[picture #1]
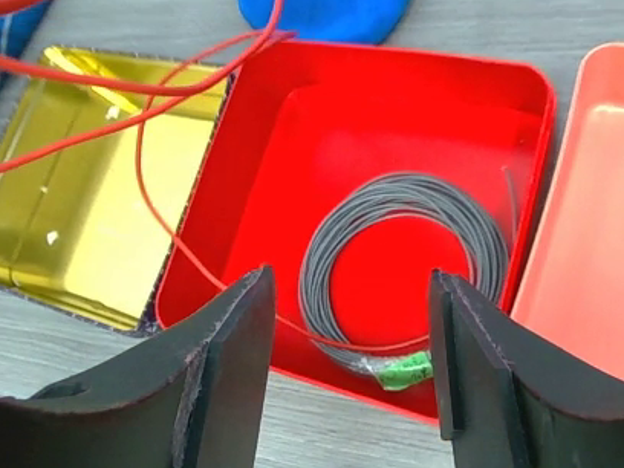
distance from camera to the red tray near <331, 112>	39.3 cm
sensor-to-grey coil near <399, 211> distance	35.4 cm
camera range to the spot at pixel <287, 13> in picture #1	40.0 cm
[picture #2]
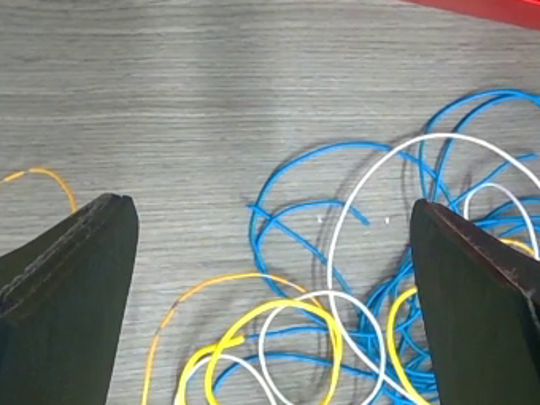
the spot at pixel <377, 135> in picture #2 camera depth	29.6 cm
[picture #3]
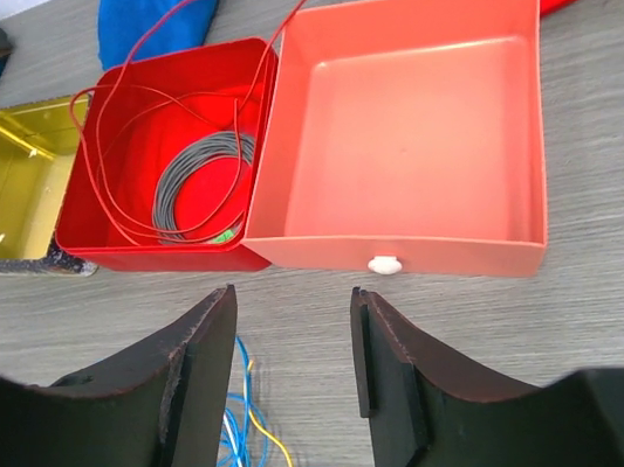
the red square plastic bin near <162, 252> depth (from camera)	34.1 cm
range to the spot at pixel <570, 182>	30.9 cm
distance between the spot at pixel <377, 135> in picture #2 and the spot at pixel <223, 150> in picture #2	7.4 cm
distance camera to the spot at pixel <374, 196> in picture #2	30.2 cm
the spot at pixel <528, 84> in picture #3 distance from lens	33.5 cm
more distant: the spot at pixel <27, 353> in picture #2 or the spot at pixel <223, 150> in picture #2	the spot at pixel <223, 150> in picture #2
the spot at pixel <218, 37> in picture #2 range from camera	27.1 cm
